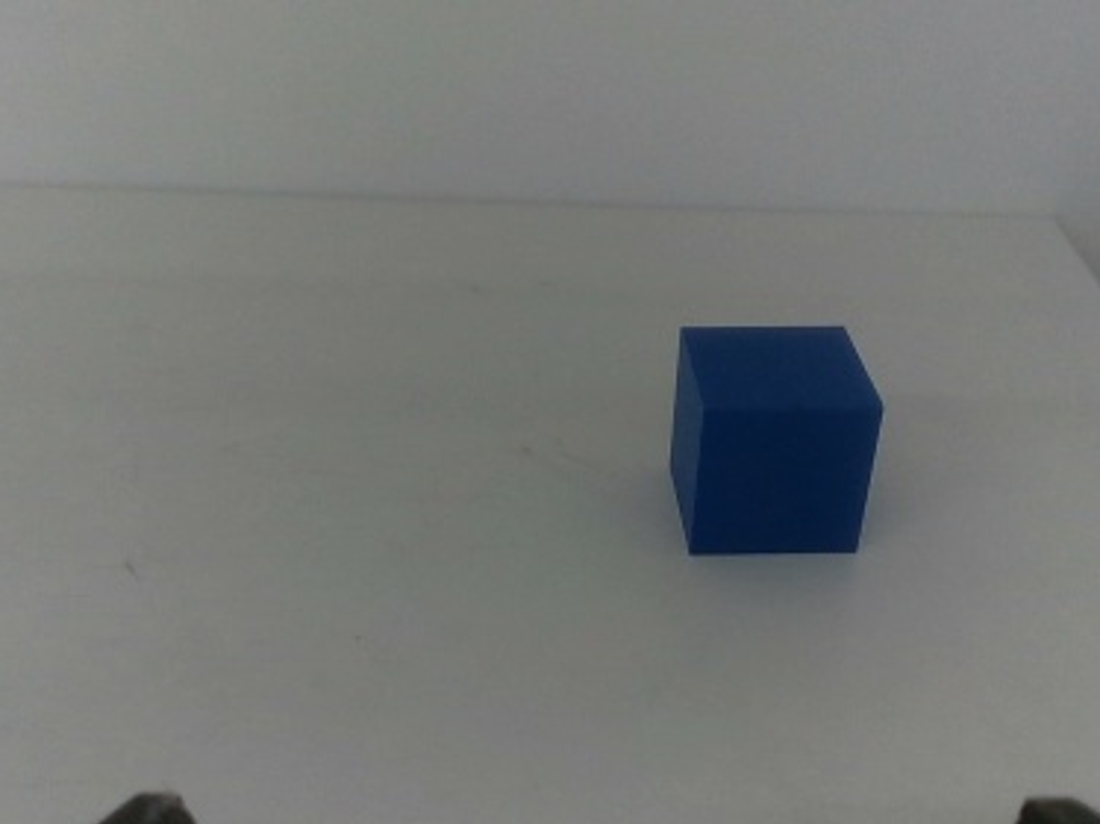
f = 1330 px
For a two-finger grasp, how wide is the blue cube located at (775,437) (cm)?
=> about 6.2 centimeters
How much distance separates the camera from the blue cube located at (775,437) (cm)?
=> about 37.5 centimeters
